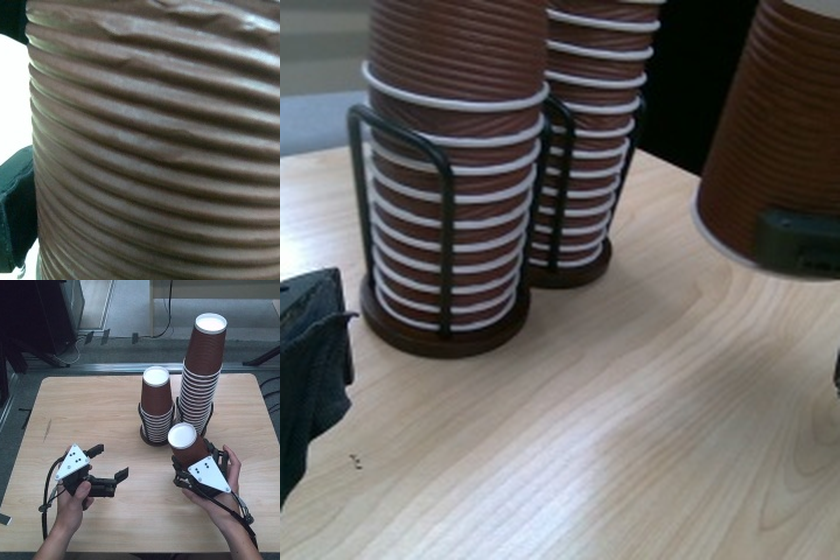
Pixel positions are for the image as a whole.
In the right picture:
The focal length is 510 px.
> which one is more distant the point at (416, 232) or the point at (762, 113)
point at (416, 232)
> farther from camera: the point at (610, 55) than the held cup @ (838, 115)?
yes
> Distance of the point at (427, 488) from camera < 50 centimeters?
yes
> In this picture, how far from the camera is the point at (554, 358), in centimetres? Round it. Digits only.
30
> Taking 10 centimeters as the threshold, is the point at (614, 516) beyond it from the camera?
yes
> What's the straight distance from the held cup @ (838, 115) over to the point at (416, 232), in centimetres? Round it. Digits only.
19
> Depth to the point at (427, 210), please. Answer in centimetres. Round it. Digits only.
24
> In the actual world, the point at (554, 358) is how far from the point at (614, 516), in centimetres? Round it. Digits only.
10
